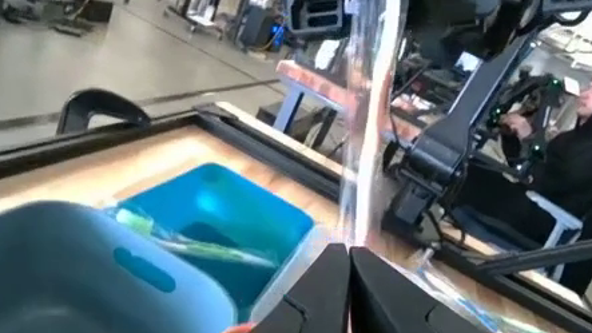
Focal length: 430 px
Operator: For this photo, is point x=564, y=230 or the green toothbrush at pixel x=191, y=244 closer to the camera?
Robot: green toothbrush at pixel x=191, y=244
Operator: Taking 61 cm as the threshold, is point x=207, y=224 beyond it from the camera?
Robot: no
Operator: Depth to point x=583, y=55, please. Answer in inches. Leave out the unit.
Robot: 158.8
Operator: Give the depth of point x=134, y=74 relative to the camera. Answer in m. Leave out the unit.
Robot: 3.633
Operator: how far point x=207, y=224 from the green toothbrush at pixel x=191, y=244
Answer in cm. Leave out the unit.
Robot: 11.5
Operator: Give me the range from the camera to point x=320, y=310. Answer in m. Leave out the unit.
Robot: 0.069
